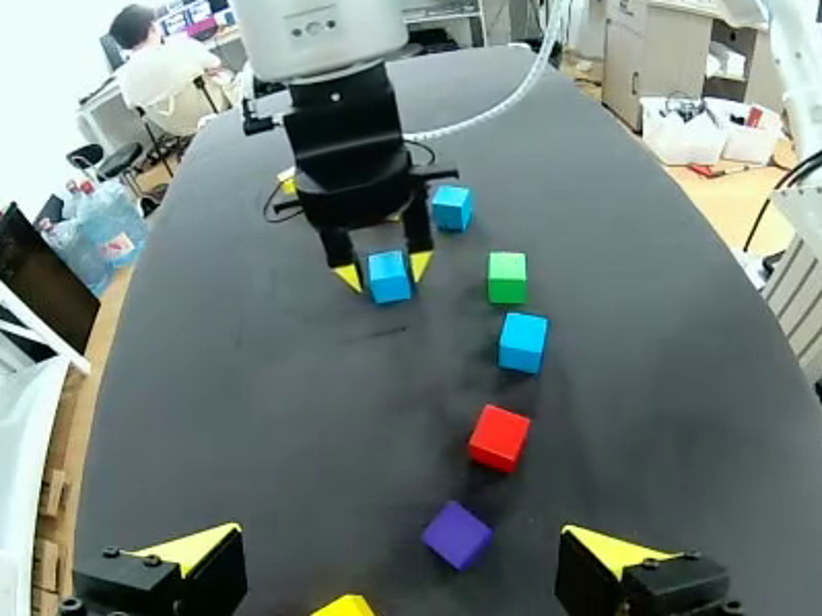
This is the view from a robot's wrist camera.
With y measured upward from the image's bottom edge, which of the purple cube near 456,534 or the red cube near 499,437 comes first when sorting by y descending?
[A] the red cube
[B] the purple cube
A
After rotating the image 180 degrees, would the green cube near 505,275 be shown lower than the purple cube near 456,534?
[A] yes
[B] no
A
